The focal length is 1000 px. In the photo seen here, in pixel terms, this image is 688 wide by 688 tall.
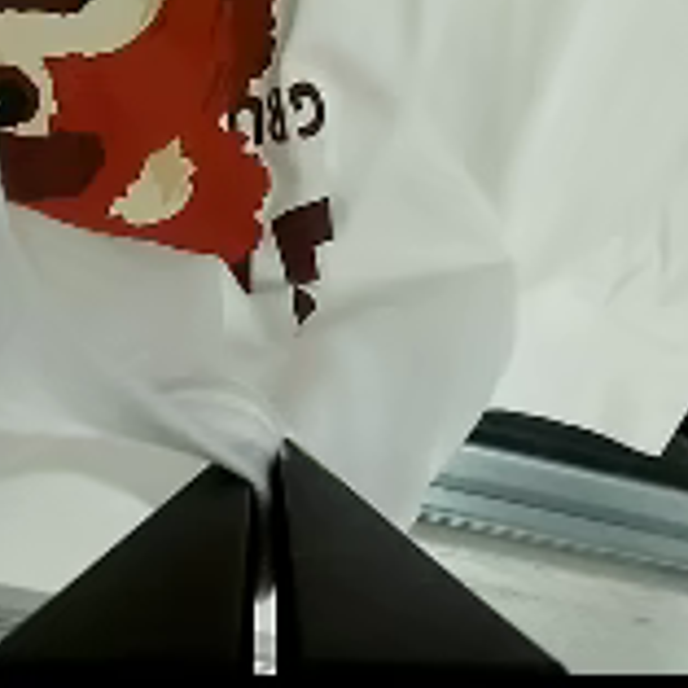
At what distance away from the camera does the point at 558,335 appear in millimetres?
382

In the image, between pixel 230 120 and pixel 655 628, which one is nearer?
pixel 230 120

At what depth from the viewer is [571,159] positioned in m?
0.35

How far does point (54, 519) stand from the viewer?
0.39 m

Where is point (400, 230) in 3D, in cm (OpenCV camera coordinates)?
(1.9, -3.8, 34.1)

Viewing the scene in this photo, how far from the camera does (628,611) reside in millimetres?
447

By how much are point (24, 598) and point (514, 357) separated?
8.63 inches

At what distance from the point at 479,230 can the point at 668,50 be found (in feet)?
0.27

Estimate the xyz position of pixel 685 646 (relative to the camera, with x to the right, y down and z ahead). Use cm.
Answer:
(15.1, 13.4, 45.8)

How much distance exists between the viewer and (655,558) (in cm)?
44.0

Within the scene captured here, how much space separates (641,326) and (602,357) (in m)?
0.02

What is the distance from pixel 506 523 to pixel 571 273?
0.374 ft

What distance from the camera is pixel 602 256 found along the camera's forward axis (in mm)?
371

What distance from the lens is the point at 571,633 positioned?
1.468ft

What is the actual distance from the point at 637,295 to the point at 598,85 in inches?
3.20

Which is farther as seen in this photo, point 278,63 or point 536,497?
point 536,497

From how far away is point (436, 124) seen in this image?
1.093 feet

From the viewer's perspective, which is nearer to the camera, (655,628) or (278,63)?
(278,63)

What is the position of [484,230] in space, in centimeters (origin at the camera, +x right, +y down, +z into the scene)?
(4.8, -3.9, 35.1)

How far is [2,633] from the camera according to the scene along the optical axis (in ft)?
1.30

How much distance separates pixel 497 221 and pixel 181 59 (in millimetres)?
123
